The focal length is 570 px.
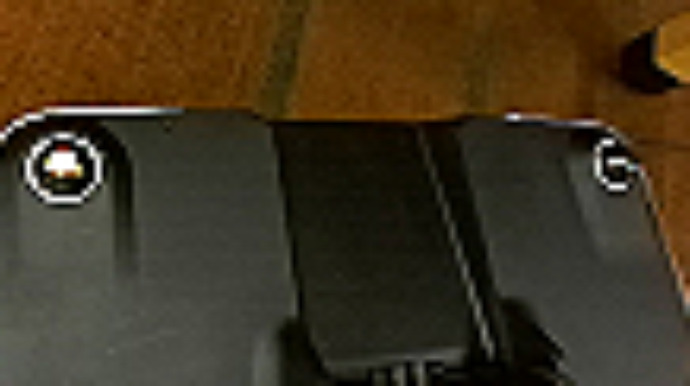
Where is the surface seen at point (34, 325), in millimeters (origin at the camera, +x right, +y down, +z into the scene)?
(-215, 93, 377)

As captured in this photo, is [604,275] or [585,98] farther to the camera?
[585,98]

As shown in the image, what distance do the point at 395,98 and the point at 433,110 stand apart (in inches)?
2.78

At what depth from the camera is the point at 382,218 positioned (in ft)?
1.756

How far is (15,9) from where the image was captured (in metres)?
0.686

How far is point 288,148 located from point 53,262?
0.225 m

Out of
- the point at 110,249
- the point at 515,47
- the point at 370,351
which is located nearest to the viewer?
the point at 110,249

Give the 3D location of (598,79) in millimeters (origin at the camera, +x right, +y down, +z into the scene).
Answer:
(457, -208, 1114)

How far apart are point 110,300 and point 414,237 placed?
27.4 centimetres

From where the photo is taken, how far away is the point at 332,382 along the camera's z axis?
0.409 meters

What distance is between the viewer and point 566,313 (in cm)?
55.5

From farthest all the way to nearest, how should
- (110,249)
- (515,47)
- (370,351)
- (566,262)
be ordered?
(515,47), (566,262), (370,351), (110,249)

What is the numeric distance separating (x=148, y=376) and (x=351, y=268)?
0.630 feet

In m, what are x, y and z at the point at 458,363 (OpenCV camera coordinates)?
(0.098, 0.149, 0.513)

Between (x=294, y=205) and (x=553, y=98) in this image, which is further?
(x=553, y=98)

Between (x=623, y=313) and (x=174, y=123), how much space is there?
45.8 centimetres

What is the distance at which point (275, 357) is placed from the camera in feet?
1.394

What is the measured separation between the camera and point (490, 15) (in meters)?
1.036

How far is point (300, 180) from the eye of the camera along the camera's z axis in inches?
20.37

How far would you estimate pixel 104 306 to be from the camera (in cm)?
39.7

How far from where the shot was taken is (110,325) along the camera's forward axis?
1.295 feet

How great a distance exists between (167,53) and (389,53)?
0.351 meters

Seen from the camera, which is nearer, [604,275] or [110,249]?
[110,249]
